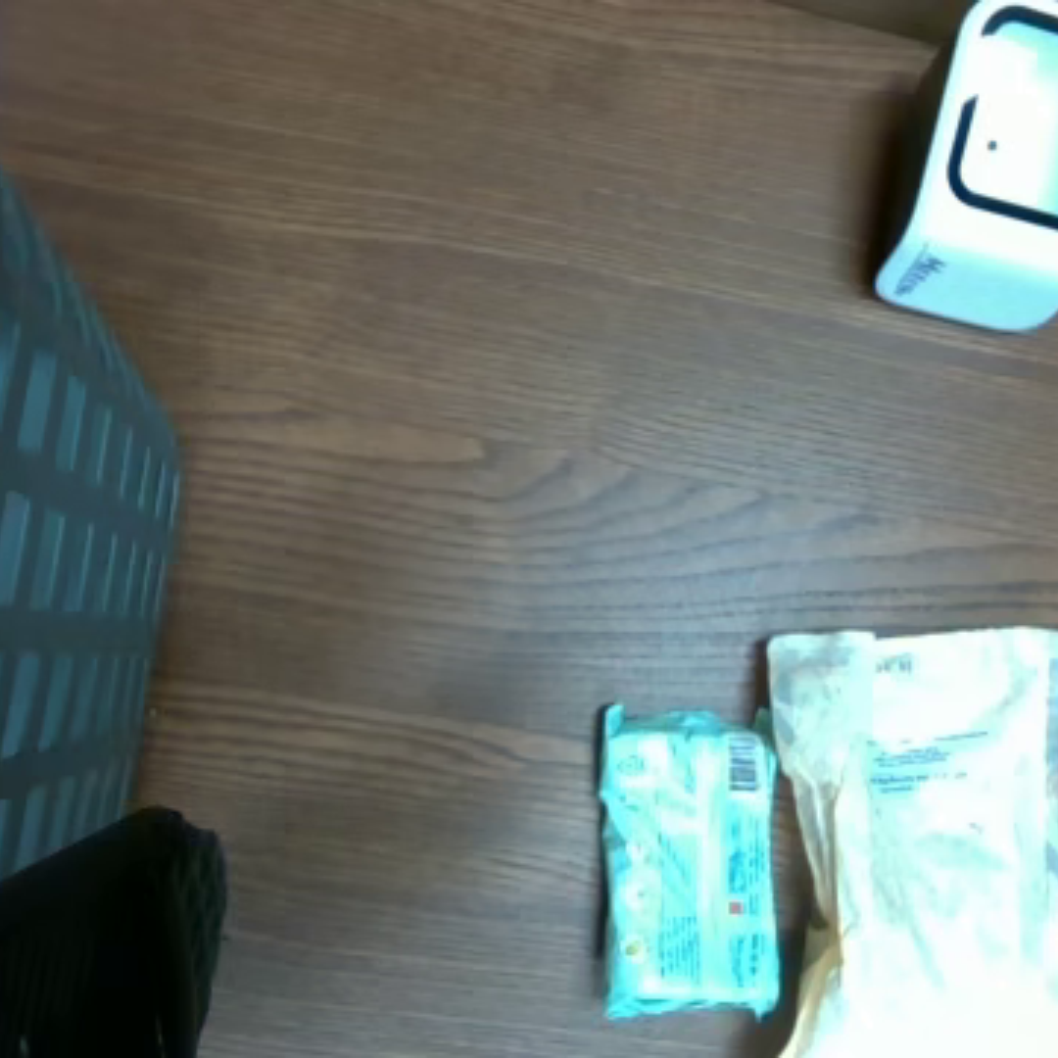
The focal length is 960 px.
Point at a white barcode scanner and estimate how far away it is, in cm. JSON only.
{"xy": [1030, 98], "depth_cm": 41.4}
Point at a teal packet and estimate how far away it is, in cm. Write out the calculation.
Position in the image: (692, 765)
Edge pixels: (606, 861), (768, 861)
Size in the image = 768 − 606 = 162 px
Real size ≈ 6.7 cm
Distance from the camera = focal length × real size ÷ size in the image = 960 × 6.7 ÷ 162 = 39.7 cm
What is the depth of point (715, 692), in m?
0.432
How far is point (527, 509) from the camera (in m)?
0.429
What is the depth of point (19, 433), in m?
0.215
